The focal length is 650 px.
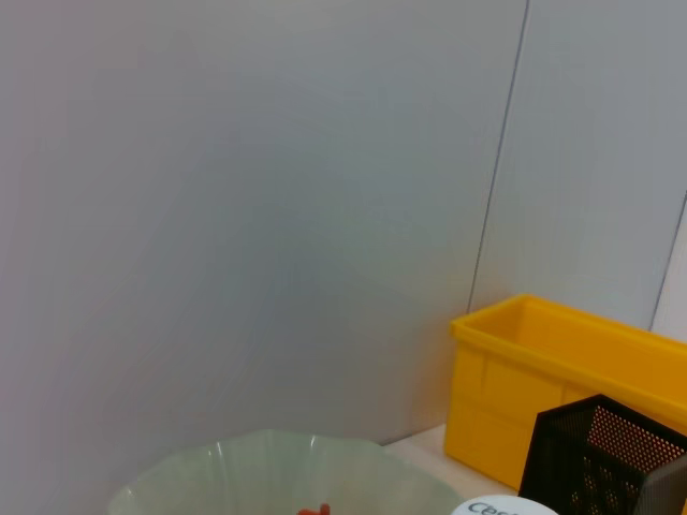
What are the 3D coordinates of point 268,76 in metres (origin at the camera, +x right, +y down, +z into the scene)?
(-0.038, -0.105, 0.376)

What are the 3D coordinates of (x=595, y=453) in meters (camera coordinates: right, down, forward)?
(0.147, 0.110, 0.375)

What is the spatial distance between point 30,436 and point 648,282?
72.9 centimetres

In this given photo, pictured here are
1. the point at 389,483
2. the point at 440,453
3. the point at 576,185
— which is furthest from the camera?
the point at 576,185

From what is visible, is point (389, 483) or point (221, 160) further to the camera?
point (389, 483)

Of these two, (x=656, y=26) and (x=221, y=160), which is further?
(x=656, y=26)

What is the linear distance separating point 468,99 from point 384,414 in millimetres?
261

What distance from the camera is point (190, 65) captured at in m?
0.344

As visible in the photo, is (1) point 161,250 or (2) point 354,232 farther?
(2) point 354,232

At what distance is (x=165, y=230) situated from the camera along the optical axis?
1.193 feet

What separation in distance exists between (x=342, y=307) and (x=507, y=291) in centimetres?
20.6

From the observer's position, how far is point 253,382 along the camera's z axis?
0.439 meters

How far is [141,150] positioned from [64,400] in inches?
5.56

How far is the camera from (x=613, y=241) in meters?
0.726

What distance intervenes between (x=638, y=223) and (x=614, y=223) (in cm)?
5.8

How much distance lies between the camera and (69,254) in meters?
0.335

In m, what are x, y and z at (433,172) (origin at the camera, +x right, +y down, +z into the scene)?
(0.073, -0.067, 0.493)

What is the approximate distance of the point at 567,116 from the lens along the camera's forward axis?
1.939 feet

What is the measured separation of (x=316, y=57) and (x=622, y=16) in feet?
1.177

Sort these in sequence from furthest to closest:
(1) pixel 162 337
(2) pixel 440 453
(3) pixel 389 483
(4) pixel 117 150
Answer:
(2) pixel 440 453
(3) pixel 389 483
(1) pixel 162 337
(4) pixel 117 150

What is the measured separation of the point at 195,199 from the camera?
1.213ft

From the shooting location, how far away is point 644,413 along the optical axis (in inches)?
17.15

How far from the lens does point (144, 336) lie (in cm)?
37.6
